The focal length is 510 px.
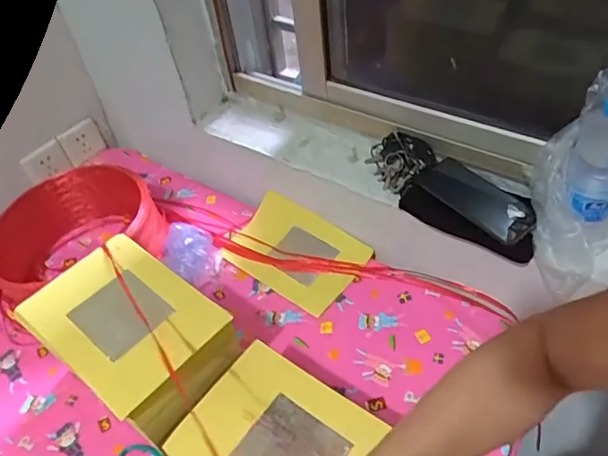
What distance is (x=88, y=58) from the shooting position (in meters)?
1.03

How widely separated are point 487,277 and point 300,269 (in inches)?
11.87

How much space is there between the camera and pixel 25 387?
0.77 metres

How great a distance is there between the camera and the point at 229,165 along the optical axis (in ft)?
3.37

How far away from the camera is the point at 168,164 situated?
3.802 ft

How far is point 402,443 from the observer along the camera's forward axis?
1.024 feet

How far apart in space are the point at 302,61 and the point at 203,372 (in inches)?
20.93

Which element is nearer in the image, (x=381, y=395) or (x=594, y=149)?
(x=594, y=149)

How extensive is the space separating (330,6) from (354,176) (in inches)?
10.52

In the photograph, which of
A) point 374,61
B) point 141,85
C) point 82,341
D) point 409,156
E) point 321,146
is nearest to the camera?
point 82,341

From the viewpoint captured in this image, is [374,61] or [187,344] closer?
[187,344]

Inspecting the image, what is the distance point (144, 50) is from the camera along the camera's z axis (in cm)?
92.2

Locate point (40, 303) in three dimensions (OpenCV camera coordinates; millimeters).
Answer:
(-331, 94, 651)

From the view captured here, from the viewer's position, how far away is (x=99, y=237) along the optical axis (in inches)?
38.54

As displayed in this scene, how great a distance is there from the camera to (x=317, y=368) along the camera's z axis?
0.73m

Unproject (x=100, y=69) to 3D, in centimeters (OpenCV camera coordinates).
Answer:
(-41.4, -32.4, 104.0)

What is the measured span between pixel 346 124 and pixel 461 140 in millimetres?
208

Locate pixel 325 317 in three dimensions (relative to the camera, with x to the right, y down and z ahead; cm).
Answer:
(3.4, 14.0, 79.2)

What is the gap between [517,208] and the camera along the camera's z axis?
72.1cm

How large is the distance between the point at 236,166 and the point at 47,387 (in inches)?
19.52

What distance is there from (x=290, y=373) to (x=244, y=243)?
0.34 m

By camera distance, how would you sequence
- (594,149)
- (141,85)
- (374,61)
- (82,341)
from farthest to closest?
1. (374,61)
2. (141,85)
3. (82,341)
4. (594,149)
